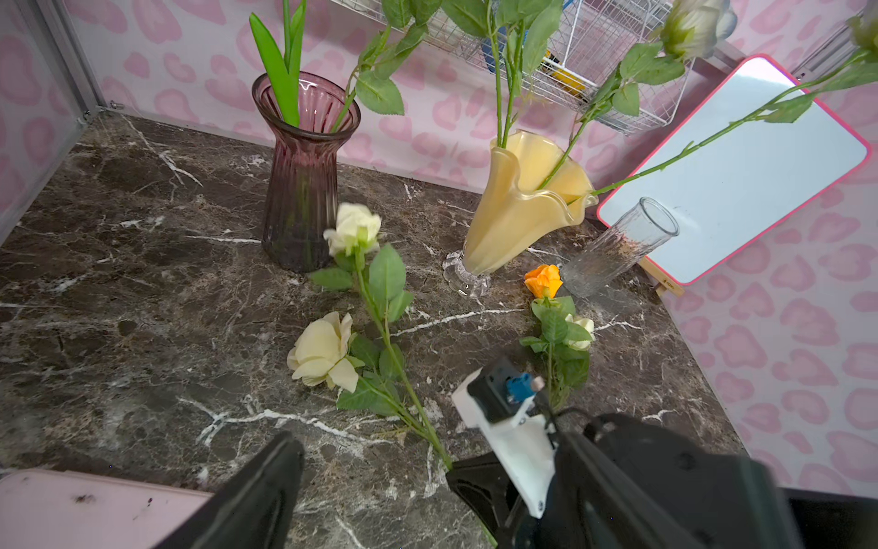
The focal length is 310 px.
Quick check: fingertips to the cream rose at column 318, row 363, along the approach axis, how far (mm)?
194 mm

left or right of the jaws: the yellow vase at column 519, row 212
right

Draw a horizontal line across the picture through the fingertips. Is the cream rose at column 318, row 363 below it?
no

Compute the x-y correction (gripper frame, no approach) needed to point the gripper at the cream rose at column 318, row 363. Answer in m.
left by 0.119 m; down by 0.143 m

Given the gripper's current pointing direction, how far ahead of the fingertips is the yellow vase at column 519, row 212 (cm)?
29.4 cm

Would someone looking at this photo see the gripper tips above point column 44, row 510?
yes

